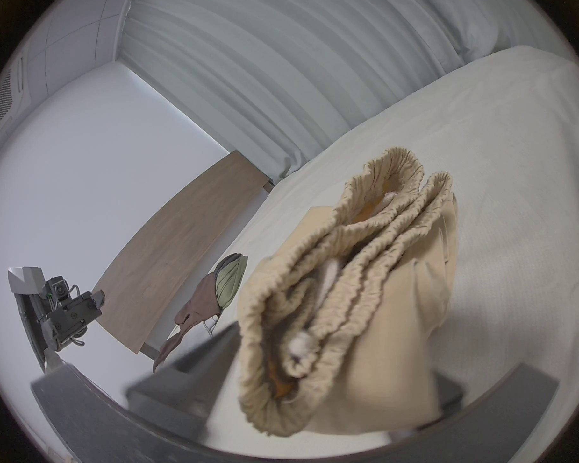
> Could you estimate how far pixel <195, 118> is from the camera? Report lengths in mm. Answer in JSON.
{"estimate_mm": 1110}
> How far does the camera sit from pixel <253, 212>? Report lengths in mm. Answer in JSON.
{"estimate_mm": 1216}
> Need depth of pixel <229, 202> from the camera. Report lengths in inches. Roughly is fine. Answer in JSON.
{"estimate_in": 44}
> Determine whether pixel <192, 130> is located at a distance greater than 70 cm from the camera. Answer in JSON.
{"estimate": true}
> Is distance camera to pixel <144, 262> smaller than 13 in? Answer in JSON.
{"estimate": false}
